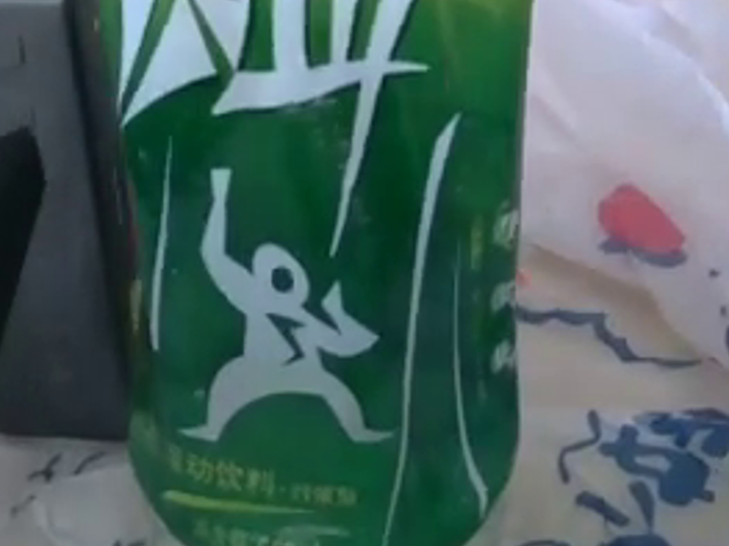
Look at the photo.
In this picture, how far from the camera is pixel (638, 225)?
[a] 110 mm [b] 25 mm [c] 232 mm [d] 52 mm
[c] 232 mm
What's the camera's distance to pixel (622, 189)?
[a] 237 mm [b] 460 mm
[a] 237 mm
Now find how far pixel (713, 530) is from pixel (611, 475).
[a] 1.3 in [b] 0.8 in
[b] 0.8 in
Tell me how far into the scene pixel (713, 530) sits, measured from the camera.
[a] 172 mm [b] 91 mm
[a] 172 mm
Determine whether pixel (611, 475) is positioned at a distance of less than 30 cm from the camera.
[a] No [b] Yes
[b] Yes
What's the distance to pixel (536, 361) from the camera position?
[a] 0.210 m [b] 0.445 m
[a] 0.210 m
